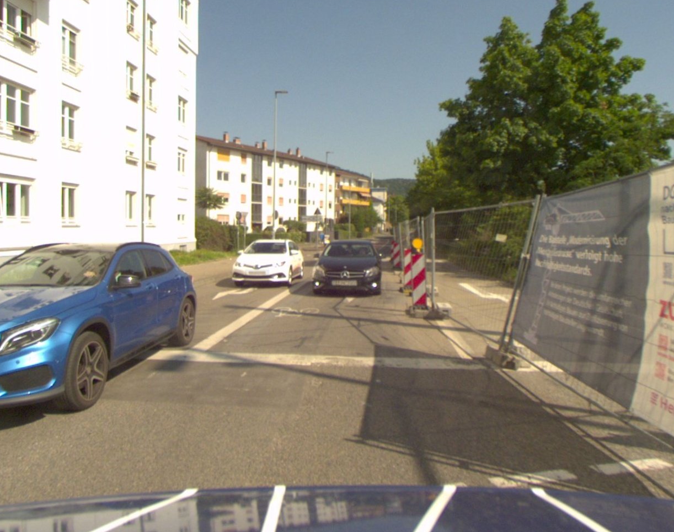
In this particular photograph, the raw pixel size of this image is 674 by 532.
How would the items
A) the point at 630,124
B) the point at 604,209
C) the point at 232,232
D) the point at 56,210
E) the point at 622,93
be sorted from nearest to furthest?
the point at 604,209, the point at 56,210, the point at 630,124, the point at 622,93, the point at 232,232

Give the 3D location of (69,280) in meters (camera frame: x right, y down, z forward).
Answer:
(-3.39, 0.19, 5.98)

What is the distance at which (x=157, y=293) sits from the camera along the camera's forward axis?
238 inches

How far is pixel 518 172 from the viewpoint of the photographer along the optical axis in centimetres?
2039

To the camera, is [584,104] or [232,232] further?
[232,232]

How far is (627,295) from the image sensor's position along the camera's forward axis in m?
4.03

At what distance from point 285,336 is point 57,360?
197 inches

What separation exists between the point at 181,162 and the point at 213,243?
19.1ft

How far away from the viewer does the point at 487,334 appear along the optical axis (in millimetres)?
9164

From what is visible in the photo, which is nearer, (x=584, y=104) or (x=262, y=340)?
(x=262, y=340)

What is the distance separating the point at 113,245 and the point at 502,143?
615 inches

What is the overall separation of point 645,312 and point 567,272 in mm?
1382

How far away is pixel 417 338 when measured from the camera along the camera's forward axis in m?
8.77

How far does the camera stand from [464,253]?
29647 mm

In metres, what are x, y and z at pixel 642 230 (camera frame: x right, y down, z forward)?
(2.12, -0.27, 3.83)

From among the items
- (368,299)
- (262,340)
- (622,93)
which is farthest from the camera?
(622,93)

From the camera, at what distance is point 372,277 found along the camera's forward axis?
1331 centimetres

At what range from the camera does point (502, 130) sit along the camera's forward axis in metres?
19.3

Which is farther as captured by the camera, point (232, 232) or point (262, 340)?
point (232, 232)

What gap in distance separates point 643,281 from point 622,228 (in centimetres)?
50

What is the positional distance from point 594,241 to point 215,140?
65.1 m

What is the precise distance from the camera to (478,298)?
1421 centimetres

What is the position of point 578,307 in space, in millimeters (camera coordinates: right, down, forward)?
(2089, 355, 4769)
